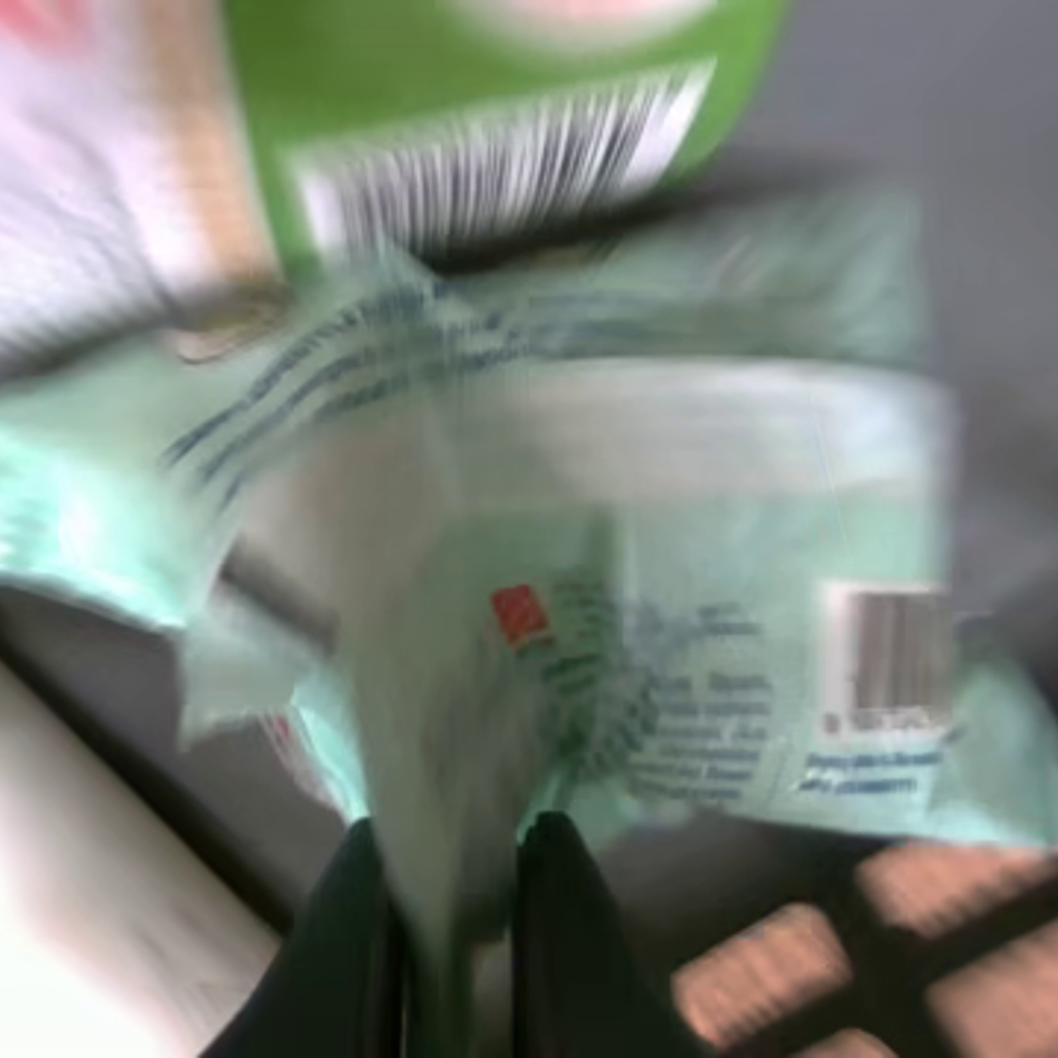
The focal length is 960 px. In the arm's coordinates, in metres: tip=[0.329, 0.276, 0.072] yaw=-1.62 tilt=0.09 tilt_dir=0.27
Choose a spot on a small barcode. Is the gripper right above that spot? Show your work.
Small barcode: at (456, 177)
Where the gripper would land: (444, 631)
Error right in the picture ≈ 0.001 m
Error up in the picture ≈ 0.063 m
Picture right, in the arm's axes = (cos(yaw), sin(yaw)) = (cos(-1.62), sin(-1.62)) = (-0.049, -0.999)
Picture up, in the arm's axes = (-sin(yaw), cos(yaw)) = (0.999, -0.049)
Move = error right × picture right + error up × picture up = 0.001 × (-0.049, -0.999) + 0.063 × (0.999, -0.049) = (0.063, -0.004) m
New position = tip + move = (0.329, 0.276) + (0.063, -0.004) = (0.392, 0.272) m
Distance to move = √(0.063² + (-0.004)²) = 0.063 m
Lined up (within 0.02 m)? 0.063 ≥ 0.02, so no
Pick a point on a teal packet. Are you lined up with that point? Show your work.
Teal packet: at (574, 468)
Where the gripper would land: (444, 631)
Error right in the picture ≈ 0.018 m
Error up in the picture ≈ 0.026 m
Picture right, in the arm's axes = (cos(yaw), sin(yaw)) = (cos(-1.62), sin(-1.62)) = (-0.049, -0.999)
Picture up, in the arm's axes = (-sin(yaw), cos(yaw)) = (0.999, -0.049)
Move = error right × picture right + error up × picture up = 0.018 × (-0.049, -0.999) + 0.026 × (0.999, -0.049) = (0.025, -0.019) m
New position = tip + move = (0.329, 0.276) + (0.025, -0.019) = (0.354, 0.257) m
Distance to move = √(0.025² + (-0.019)²) = 0.031 m
Lined up (within 0.02 m)? 0.031 ≥ 0.02, so no
